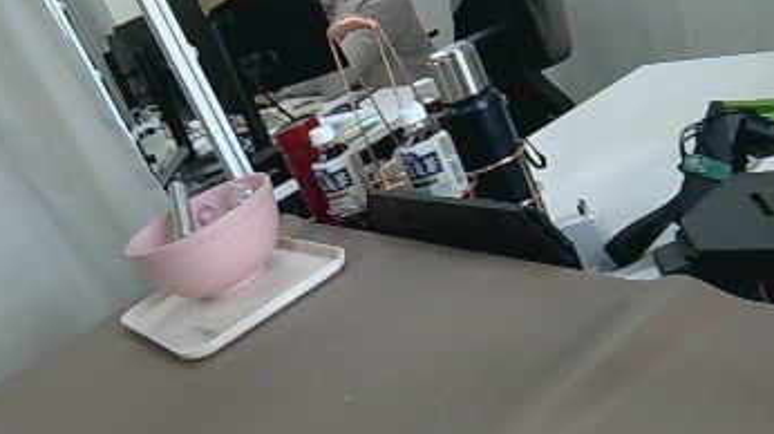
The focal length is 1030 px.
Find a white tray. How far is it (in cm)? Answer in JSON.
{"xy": [193, 327], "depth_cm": 118.2}
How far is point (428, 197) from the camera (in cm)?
107.8
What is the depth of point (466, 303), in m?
0.91
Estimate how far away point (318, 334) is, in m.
1.00
